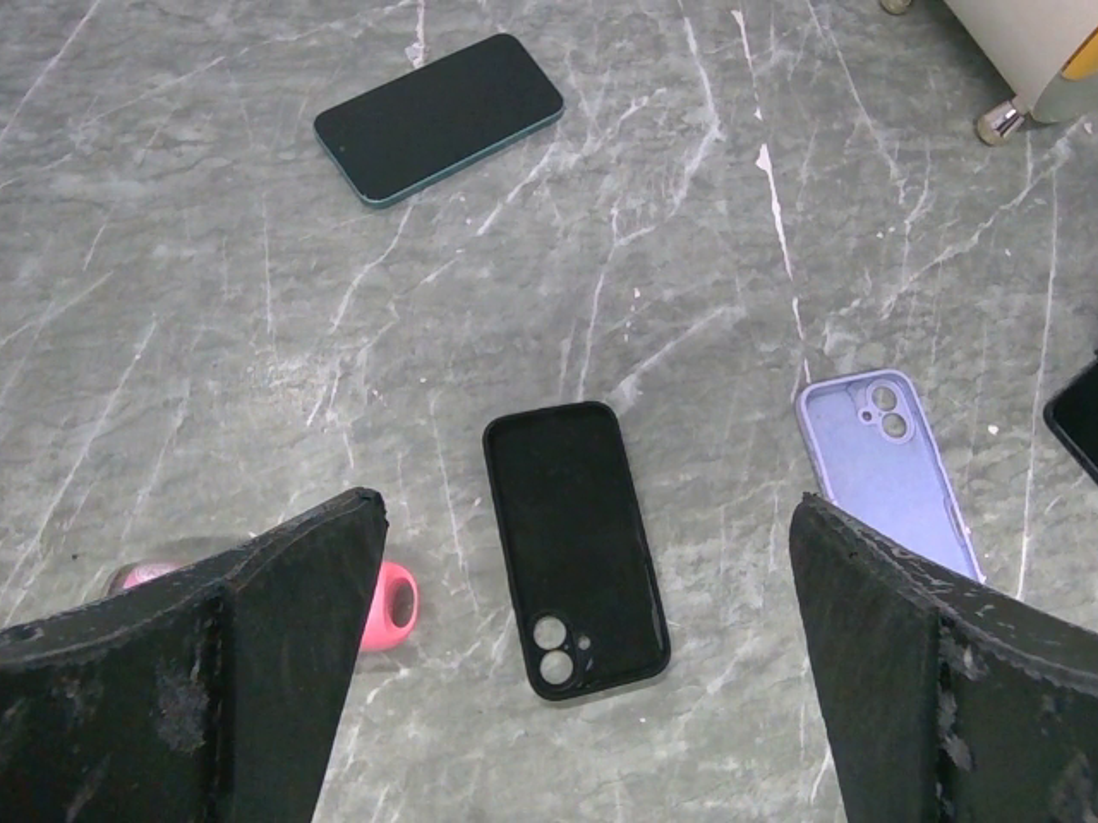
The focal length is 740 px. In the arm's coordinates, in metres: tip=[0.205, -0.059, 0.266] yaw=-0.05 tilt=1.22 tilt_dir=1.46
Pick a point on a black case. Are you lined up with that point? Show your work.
Black case: at (573, 549)
Where the gripper would land if it went straight down: (520, 600)
Offset right in the image ≈ 0.028 m
Offset up in the image ≈ 0.027 m
Image right, in the arm's axes = (cos(yaw), sin(yaw)) = (cos(-0.05), sin(-0.05)) = (0.999, -0.050)
Image up, in the arm's axes = (-sin(yaw), cos(yaw)) = (0.050, 0.999)
Move = offset right · image right + offset up · image up = 0.028 · (0.999, -0.050) + 0.027 · (0.050, 0.999) = (0.029, 0.026) m
Goal = tip + move = (0.205, -0.059) + (0.029, 0.026) = (0.234, -0.033) m
Distance to move = √(0.029² + 0.026²) = 0.039 m
Lined up (within 0.02 m)? 0.039 ≥ 0.02, so no
